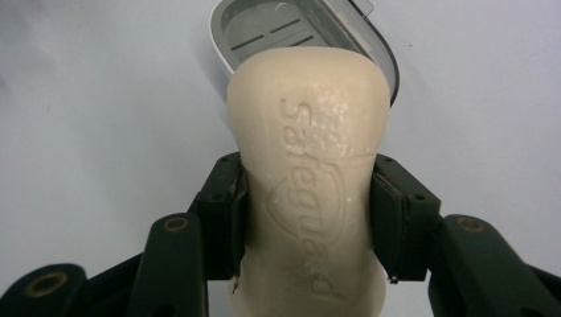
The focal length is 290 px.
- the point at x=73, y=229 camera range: 213 millimetres
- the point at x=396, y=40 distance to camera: 228 millimetres
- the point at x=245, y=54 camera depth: 187 millimetres
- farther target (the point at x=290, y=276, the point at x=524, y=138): the point at x=524, y=138
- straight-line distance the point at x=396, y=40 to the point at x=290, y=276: 219 millimetres
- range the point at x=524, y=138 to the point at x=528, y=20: 97 millimetres
